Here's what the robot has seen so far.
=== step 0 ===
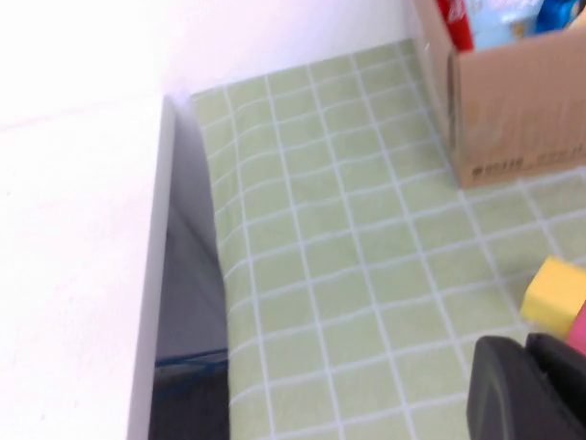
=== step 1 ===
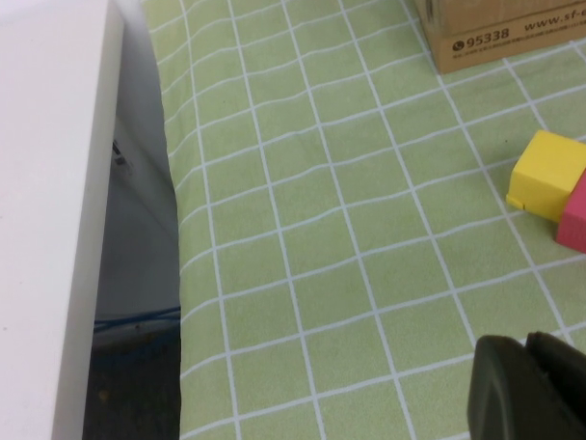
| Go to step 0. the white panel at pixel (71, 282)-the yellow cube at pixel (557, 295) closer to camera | the yellow cube |
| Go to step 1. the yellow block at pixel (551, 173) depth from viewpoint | 338 millimeters |
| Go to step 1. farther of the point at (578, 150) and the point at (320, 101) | the point at (320, 101) |
